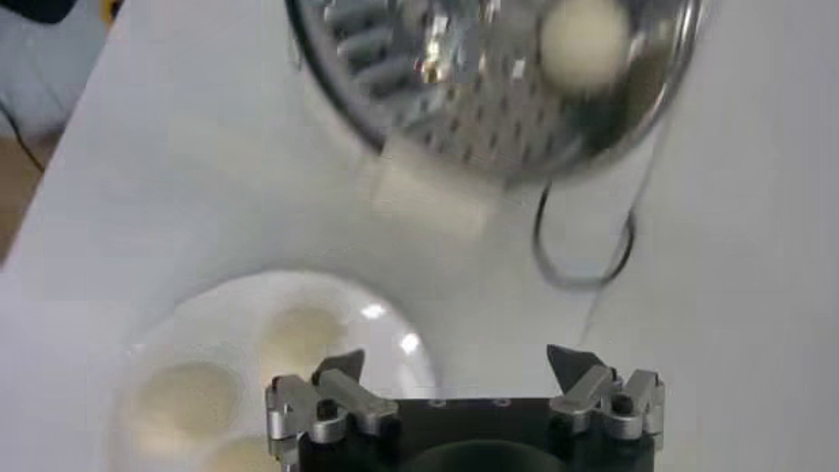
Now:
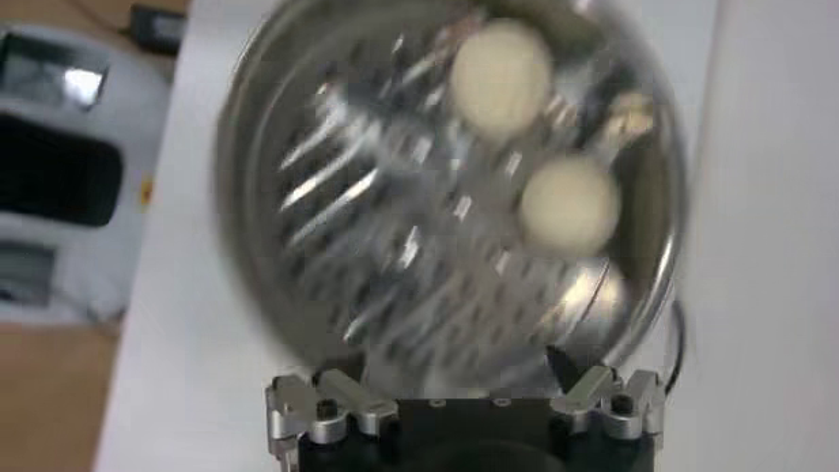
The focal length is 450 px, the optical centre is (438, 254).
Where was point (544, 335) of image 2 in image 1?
[544, 146]
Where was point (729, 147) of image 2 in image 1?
[716, 84]
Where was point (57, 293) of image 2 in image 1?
out of view
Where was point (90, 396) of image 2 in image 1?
out of view
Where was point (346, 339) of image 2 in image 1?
[361, 89]
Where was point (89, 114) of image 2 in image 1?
out of view
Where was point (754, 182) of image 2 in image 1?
[727, 121]
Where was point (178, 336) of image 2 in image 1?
[157, 94]
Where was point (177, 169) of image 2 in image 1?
out of view
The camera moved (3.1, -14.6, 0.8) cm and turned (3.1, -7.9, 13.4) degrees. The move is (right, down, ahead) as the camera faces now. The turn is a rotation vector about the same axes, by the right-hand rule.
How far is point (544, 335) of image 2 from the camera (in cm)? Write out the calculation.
In image 1: (544, 146)
Lens distortion: small
With the camera's turn undone = (544, 146) rotated by (-3.1, 7.9, -13.4) degrees = (583, 138)
Disparity in y = 138 − 335 = -197 px
Pixels from centre = 138 − 254 = -116 px
Depth = (focal length × move down − pixels from centre × move ahead) / disparity = (450 × (-14.6) − (-116) × 0.8) / (-197) = (-6570 − (-92.8)) / (-197) = -6477.2 / (-197) = 32.9 cm
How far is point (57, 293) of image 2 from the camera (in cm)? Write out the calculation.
In image 1: out of view, so can't triangulate
Estimated depth ≈ 85.4 cm
